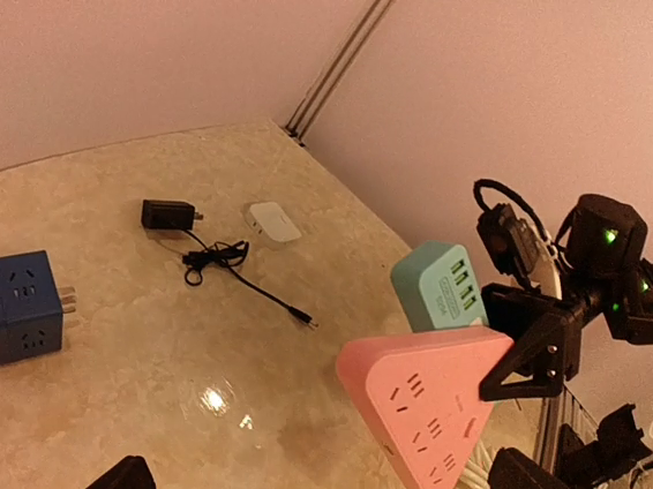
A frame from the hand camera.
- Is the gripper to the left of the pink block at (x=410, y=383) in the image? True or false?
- true
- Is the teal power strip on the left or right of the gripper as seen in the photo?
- right
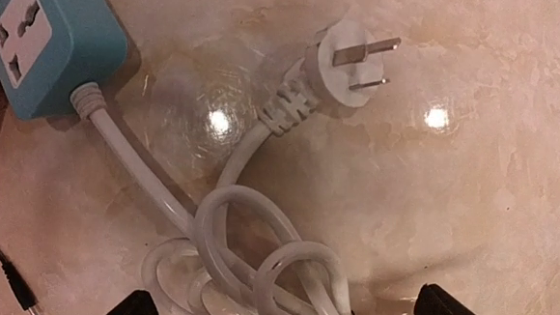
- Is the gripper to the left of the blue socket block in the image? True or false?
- false
